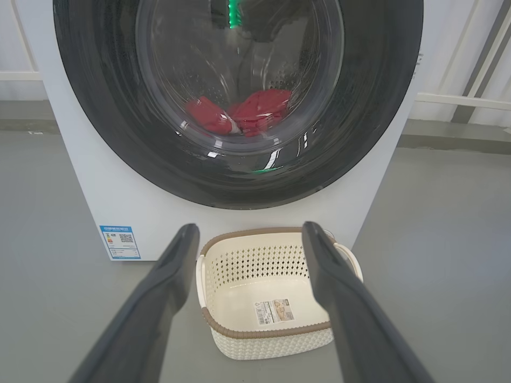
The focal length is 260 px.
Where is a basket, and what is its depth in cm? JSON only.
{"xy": [265, 317], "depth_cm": 54.5}
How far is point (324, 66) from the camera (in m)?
0.41
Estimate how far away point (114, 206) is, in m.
0.54
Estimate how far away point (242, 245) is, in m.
0.58
